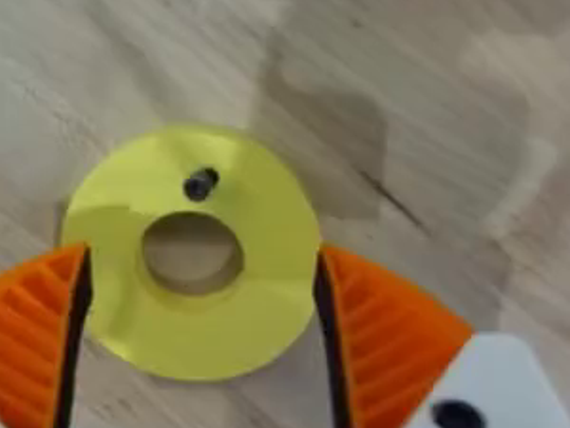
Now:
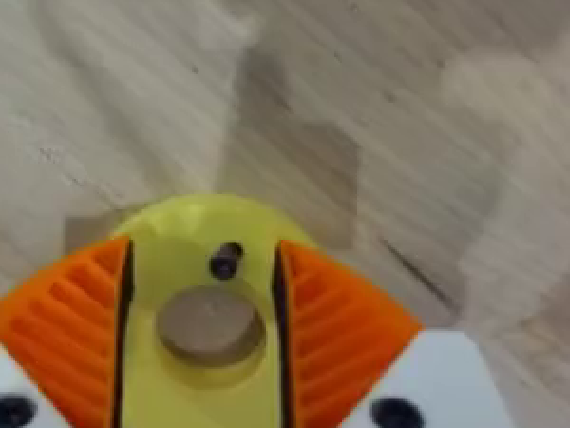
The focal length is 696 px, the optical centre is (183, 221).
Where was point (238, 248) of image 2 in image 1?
[213, 173]
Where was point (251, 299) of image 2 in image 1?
[233, 230]
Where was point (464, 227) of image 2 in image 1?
[433, 150]
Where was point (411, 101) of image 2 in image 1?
[377, 27]
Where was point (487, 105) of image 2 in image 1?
[451, 28]
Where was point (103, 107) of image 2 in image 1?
[83, 44]
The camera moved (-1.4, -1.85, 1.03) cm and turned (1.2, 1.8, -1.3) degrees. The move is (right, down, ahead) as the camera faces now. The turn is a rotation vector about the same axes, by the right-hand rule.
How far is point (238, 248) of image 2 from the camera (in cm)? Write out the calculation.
Same point in image 1: (213, 173)
Lens distortion: small
Corrected for the turn = (213, 173) rotated by (-1.2, -1.8, 1.3) degrees = (192, 188)
Disparity in y = 188 − 248 = -60 px
Pixels from centre = 188 − 221 = -33 px
Depth = (focal length × move down − pixels from centre × move ahead) / disparity = (696 × (-1.85) − (-33) × 1.03) / (-60) = (-1287.6 − (-33.99)) / (-60) = -1253.61 / (-60) = 20.9 cm
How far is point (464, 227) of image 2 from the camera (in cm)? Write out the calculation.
Same point in image 1: (433, 150)
Lens distortion: small
Corrected for the turn = (433, 150) rotated by (-1.2, -1.8, 1.3) degrees = (410, 171)
Disparity in y = 171 − 227 = -56 px
Pixels from centre = 171 − 221 = -50 px
Depth = (focal length × move down − pixels from centre × move ahead) / disparity = (696 × (-1.85) − (-50) × 1.03) / (-56) = (-1287.6 − (-51.5)) / (-56) = -1236.1 / (-56) = 22.1 cm
